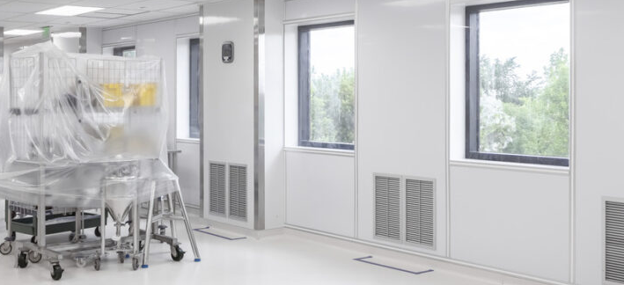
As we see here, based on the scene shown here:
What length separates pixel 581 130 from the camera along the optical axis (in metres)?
4.88

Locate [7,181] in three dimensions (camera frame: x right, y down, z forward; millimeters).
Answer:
(-2286, 294, 5521)

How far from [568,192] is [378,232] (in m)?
1.83

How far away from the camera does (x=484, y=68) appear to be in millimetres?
5674

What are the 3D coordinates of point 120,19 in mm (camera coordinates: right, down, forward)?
(-2326, -1486, 8977)

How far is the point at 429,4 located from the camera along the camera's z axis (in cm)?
580

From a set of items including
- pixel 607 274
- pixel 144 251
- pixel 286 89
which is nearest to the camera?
pixel 607 274

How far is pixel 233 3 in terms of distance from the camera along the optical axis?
23.8ft

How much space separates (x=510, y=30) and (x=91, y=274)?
3.59 metres

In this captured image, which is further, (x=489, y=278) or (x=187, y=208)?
(x=187, y=208)

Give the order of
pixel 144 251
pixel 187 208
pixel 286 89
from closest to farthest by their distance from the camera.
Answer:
1. pixel 144 251
2. pixel 286 89
3. pixel 187 208

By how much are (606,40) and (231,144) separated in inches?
151

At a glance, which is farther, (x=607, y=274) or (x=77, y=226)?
(x=77, y=226)

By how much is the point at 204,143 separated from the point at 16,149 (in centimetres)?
247

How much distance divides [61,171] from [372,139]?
8.33 feet

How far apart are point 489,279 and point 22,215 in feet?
13.7

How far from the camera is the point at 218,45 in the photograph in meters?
7.45

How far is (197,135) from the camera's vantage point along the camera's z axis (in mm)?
8775

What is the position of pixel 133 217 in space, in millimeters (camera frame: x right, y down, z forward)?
(-1406, 592, 5804)

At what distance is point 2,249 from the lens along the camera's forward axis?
20.1ft

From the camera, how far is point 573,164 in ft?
16.2

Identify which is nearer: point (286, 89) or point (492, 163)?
point (492, 163)

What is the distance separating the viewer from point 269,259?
6099mm
